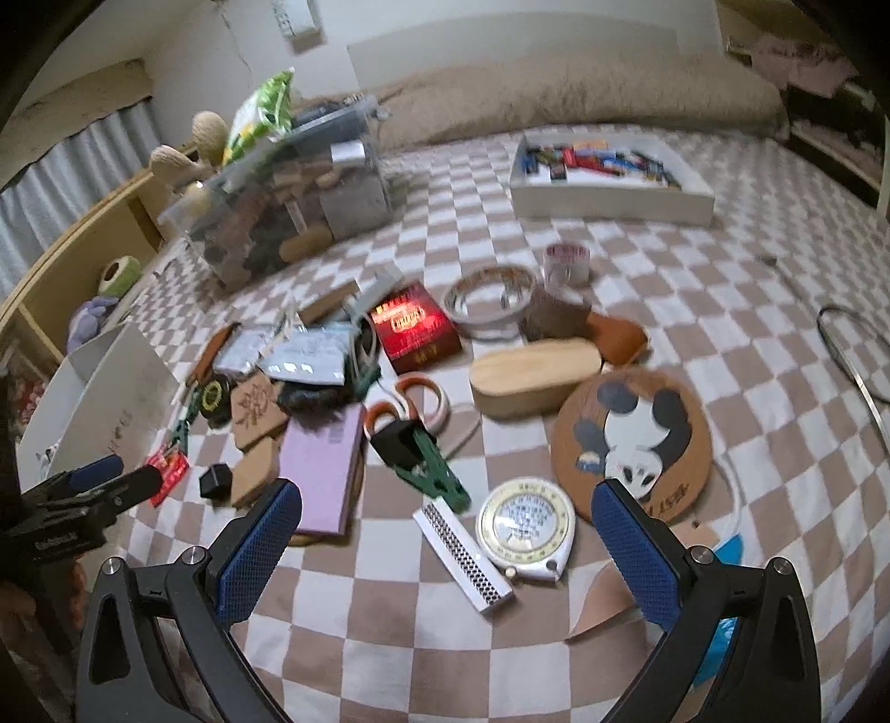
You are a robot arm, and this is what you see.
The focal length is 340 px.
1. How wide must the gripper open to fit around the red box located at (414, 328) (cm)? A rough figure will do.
I'd put it at 6 cm.
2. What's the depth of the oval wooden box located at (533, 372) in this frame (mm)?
Somewhere near 208 mm.
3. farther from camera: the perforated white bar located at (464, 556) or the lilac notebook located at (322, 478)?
My answer is the lilac notebook.
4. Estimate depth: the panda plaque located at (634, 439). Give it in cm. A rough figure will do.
Somewhere near 17 cm.
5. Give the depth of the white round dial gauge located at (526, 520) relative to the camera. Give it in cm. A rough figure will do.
Depth: 16 cm.
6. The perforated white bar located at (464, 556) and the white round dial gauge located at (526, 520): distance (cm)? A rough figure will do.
Roughly 4 cm.
